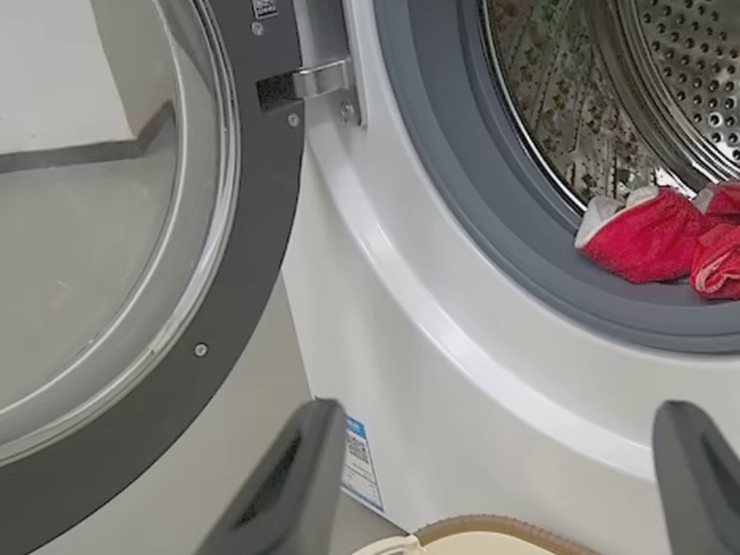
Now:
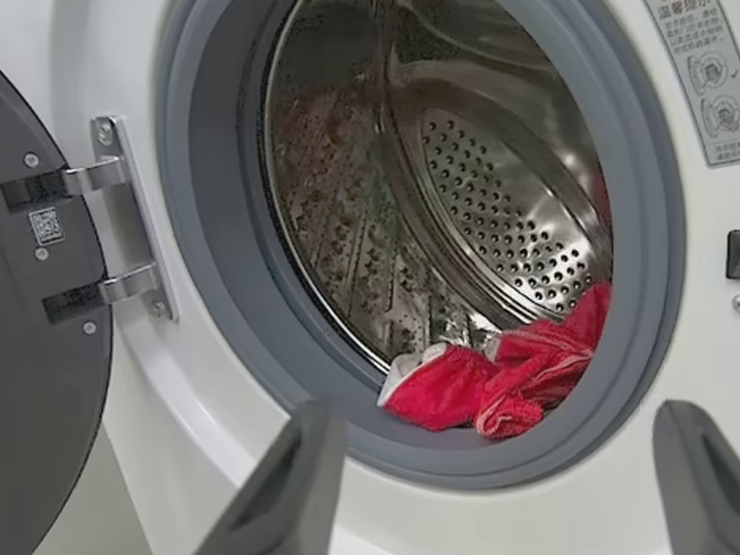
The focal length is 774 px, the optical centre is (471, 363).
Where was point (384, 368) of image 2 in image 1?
[580, 209]
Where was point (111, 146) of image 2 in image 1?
out of view
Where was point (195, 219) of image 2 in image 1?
[403, 8]
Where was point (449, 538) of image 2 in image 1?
[638, 402]
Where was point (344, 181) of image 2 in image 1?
out of view
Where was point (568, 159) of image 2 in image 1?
out of view
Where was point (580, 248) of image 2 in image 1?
out of view
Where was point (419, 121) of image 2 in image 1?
out of view
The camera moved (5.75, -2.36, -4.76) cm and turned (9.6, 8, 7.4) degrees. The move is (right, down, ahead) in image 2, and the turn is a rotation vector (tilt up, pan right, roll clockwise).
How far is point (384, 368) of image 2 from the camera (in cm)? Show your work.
Same point in image 1: (580, 209)
Lens distortion: small
Corrected for the turn = (580, 209) rotated by (-9.6, -8, -7.4) degrees = (458, 336)
Disparity in x = 458 - 384 = 74 px
Pixels from centre = 458 - 471 = -13 px
Depth = (focal length * move right - pixels from centre * move ahead) / disparity = (774 * 5.75 - (-13) * (-4.76)) / 74 = (4450.5 - 61.88) / 74 = 4388.62 / 74 = 59.3 cm
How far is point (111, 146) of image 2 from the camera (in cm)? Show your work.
Same point in image 1: out of view, so can't triangulate
Depth ~ 51.6 cm
